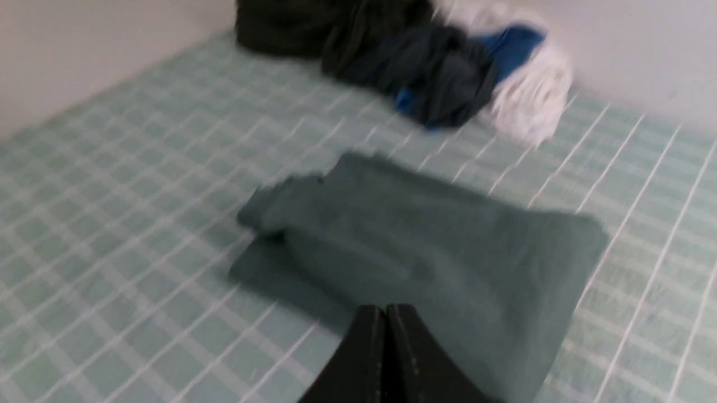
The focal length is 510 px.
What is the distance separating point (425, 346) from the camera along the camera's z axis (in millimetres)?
94

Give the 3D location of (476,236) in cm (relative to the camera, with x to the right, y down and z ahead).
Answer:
(10.8, 2.6, 51.0)

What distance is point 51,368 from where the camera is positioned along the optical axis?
49.1 cm

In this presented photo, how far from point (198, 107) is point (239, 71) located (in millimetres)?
138

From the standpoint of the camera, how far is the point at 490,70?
763 millimetres

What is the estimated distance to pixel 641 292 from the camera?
0.531 m

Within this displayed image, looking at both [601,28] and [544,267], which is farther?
[601,28]

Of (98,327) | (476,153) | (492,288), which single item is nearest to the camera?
(492,288)

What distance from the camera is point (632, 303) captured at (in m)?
0.520

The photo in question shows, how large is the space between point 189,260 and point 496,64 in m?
0.520

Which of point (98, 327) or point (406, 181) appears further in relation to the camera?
point (406, 181)

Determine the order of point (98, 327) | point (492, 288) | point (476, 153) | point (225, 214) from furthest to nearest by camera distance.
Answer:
point (476, 153)
point (225, 214)
point (98, 327)
point (492, 288)

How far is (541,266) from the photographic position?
1.563 feet

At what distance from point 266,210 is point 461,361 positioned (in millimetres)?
285

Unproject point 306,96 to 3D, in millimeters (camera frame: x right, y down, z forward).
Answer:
(-108, -199, 881)

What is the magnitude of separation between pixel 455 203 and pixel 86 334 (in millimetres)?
428

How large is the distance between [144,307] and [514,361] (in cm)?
38.0

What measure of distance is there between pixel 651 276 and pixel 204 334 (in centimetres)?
47.1

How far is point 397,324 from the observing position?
0.102m

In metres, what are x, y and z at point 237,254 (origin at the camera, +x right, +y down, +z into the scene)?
(-0.154, 0.051, 0.593)

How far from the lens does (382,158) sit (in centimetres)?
71.1

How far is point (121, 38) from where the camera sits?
920 mm

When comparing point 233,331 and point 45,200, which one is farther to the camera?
point 45,200
